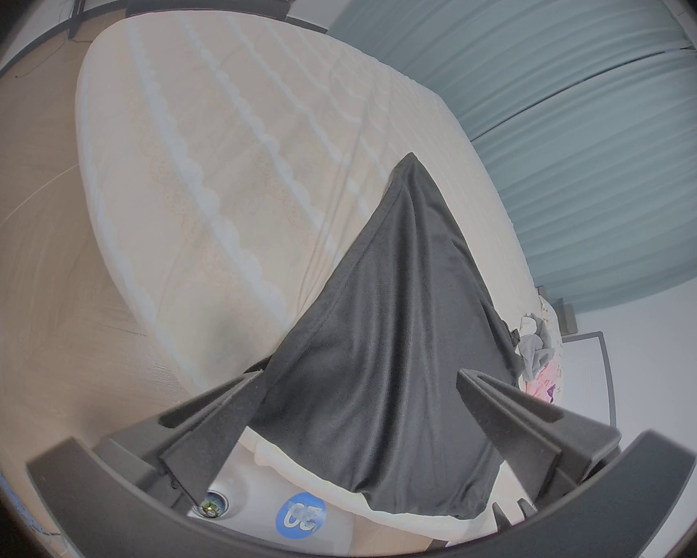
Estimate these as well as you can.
<question>Checking: how far is the spot at pixel (271, 218) from my camera right now?
[A] 6.1 inches
[B] 28.6 inches
[C] 2.8 inches
[D] 13.2 inches</question>
<answer>A</answer>
<question>Checking: how far is the spot at pixel (325, 415) from my camera right now?
[A] 10.3 inches
[B] 5.5 inches</question>
<answer>B</answer>
<question>Checking: how far is the spot at pixel (553, 239) from my camera right now?
[A] 85.4 inches
[B] 22.1 inches
[C] 43.5 inches
[D] 11.3 inches</question>
<answer>C</answer>
